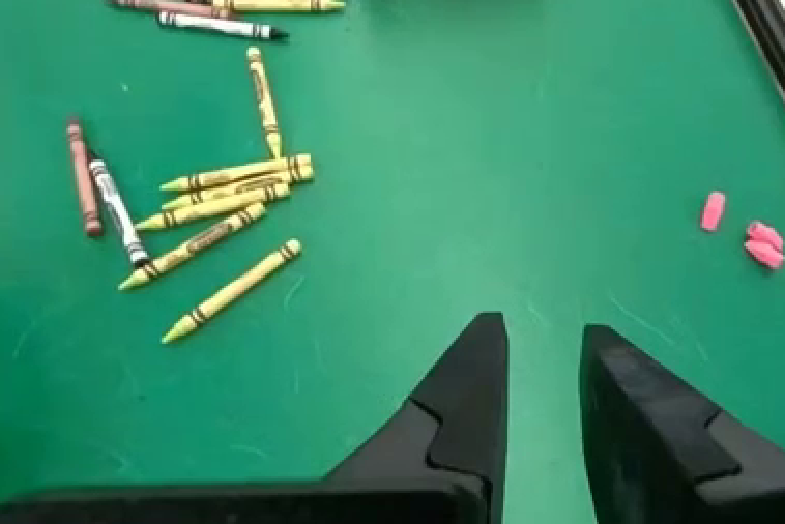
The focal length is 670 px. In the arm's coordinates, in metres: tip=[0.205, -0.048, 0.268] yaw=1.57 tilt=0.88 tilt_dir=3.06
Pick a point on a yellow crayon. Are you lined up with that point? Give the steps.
Yellow crayon: at (291, 249)
Where the gripper would land if lowered straight down: (460, 520)
Gap right in the picture ~ -0.104 m
Gap up in the picture ~ 0.146 m
Picture right, in the arm's axes = (cos(yaw), sin(yaw)) = (cos(1.57), sin(1.57)) = (0.001, 1.000)
Picture up, in the arm's axes = (-sin(yaw), cos(yaw)) = (-1.000, 0.001)
Move = gap right * picture right + gap up * picture up = -0.104 * (0.001, 1.000) + 0.146 * (-1.000, 0.001) = (-0.146, -0.104) m
Goal = tip + move = (0.205, -0.048) + (-0.146, -0.104) = (0.059, -0.152) m
Length of the move = sqrt((-0.146)**2 + (-0.104)**2) = 0.179 m
Lined up (within 0.02 m)? 0.179 >= 0.02, so no
